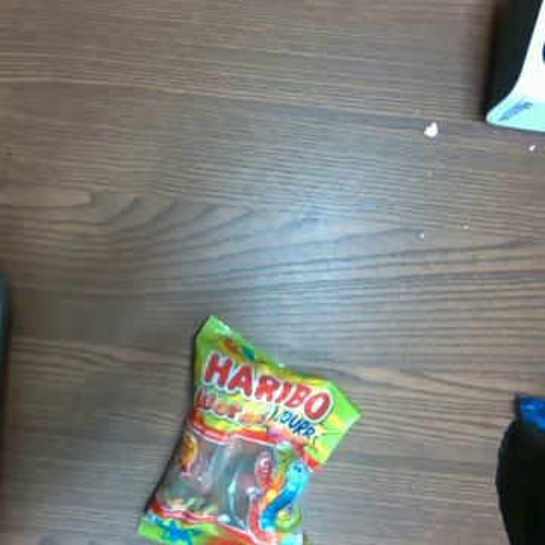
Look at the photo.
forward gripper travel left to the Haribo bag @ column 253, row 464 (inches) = 8
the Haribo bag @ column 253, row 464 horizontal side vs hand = right
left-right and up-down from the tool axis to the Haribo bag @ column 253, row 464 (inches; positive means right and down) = 1, 9
